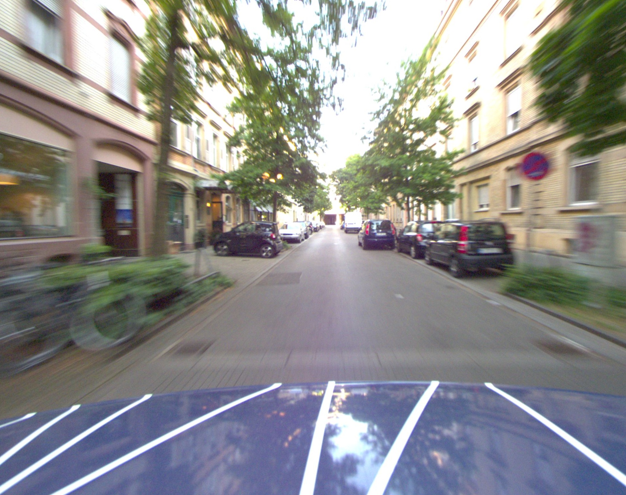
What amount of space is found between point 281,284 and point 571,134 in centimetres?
702

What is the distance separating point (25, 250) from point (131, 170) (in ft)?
16.3

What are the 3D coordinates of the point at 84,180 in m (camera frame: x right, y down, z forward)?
(-6.39, -1.90, 8.95)

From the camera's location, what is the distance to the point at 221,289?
7355 mm

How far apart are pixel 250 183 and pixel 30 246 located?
8029 mm

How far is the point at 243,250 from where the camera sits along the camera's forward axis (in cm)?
1295

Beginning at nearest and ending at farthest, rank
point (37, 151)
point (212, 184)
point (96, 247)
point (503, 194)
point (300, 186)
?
point (37, 151)
point (96, 247)
point (503, 194)
point (212, 184)
point (300, 186)

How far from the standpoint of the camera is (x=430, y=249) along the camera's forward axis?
32.3 feet

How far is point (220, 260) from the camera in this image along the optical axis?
12.7m

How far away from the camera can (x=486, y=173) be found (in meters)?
15.2

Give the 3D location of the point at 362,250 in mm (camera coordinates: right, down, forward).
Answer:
(2605, 122, 15519)

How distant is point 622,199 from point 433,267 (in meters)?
5.31

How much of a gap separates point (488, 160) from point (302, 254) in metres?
10.6

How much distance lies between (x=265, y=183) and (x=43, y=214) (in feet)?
35.5

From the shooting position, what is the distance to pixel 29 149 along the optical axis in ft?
25.7

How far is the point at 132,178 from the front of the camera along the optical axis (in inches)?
469

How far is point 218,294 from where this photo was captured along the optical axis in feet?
23.4

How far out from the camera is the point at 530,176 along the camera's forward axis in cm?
561

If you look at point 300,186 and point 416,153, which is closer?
point 416,153

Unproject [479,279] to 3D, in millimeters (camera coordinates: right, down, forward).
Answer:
(4303, 822, 7636)

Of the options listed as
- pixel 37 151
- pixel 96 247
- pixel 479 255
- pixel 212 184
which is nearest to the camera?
pixel 479 255

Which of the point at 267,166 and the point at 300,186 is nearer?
the point at 267,166

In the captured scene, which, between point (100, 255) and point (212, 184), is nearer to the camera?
point (100, 255)
